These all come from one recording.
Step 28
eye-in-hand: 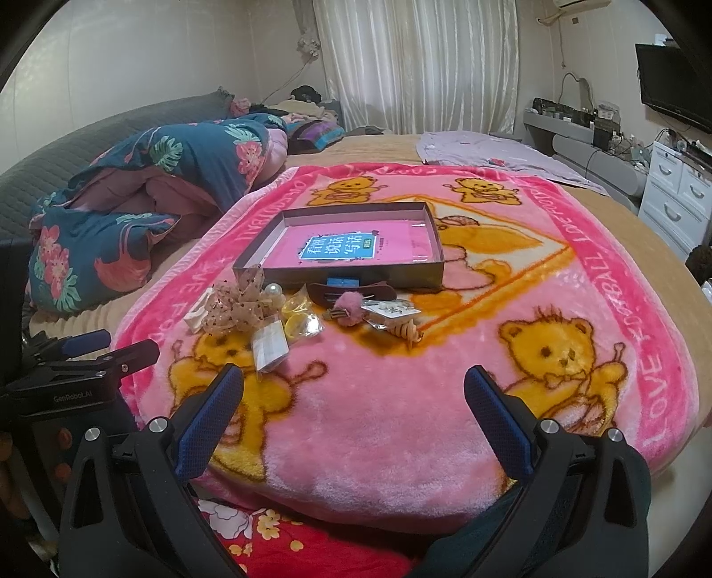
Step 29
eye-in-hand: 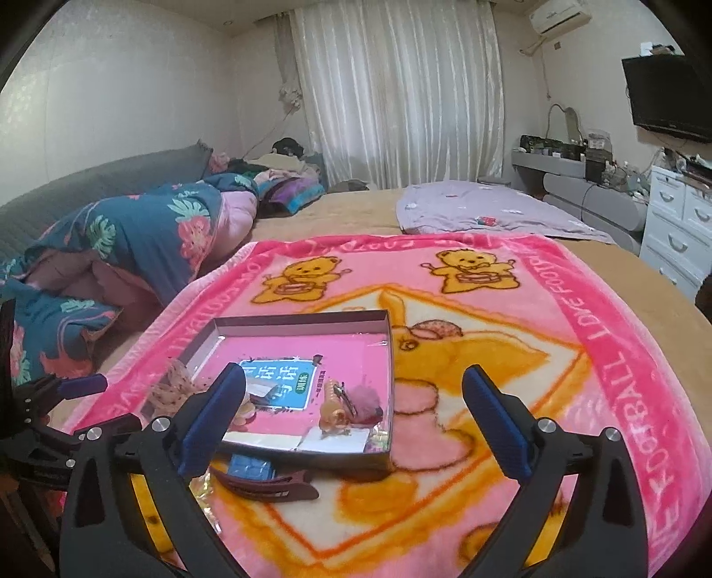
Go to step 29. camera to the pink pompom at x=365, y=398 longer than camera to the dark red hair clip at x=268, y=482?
yes
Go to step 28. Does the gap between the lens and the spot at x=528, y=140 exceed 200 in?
no
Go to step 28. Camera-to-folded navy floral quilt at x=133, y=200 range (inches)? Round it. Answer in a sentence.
It's roughly 22 in from the lens.
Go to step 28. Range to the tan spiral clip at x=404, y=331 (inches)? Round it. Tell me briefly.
Looks like 11 in.
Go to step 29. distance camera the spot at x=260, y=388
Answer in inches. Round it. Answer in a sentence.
I'd estimate 12 in.
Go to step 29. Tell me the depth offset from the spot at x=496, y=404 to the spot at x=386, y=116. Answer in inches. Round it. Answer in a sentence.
It's 85 in deeper.
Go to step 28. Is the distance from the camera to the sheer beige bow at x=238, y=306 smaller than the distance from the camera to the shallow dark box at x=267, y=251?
yes
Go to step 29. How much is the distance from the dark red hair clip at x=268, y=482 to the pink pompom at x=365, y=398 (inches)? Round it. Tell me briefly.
approx 5 in
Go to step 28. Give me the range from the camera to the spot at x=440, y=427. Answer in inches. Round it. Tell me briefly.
Roughly 8 in.
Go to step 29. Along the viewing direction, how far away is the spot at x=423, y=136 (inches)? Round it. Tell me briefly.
Somewhere near 91 in.
